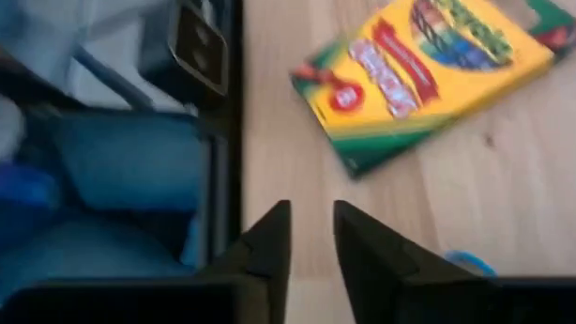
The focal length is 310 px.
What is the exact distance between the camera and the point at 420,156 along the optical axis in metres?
0.144

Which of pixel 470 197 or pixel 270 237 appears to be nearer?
pixel 270 237

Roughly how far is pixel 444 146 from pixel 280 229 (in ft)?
0.324

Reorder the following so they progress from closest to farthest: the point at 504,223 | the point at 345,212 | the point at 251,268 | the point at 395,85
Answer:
the point at 251,268 < the point at 345,212 < the point at 504,223 < the point at 395,85

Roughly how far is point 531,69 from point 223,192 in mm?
159

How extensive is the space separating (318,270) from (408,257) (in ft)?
0.293

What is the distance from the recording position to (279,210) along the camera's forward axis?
0.307 ft

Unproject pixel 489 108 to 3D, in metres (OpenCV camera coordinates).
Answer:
(0.091, -0.024, 0.138)

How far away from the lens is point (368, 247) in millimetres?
72

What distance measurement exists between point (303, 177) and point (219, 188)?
51 mm

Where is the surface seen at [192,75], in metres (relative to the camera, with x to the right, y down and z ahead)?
(-0.051, -0.046, 0.161)

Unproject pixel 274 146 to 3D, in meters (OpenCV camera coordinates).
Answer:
(-0.008, -0.009, 0.177)

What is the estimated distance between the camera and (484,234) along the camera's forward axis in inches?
4.93

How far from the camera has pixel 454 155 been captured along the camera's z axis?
0.138 meters

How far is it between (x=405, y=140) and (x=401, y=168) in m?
0.014

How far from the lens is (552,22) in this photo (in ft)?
0.440

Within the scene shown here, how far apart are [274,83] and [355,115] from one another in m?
0.063

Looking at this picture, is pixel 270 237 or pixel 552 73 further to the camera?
pixel 552 73

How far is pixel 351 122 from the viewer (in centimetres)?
14.9

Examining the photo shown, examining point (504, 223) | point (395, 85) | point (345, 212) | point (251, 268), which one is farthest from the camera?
point (395, 85)

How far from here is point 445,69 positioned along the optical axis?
0.140 m

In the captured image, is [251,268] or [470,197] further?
[470,197]

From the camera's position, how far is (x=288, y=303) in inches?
5.84
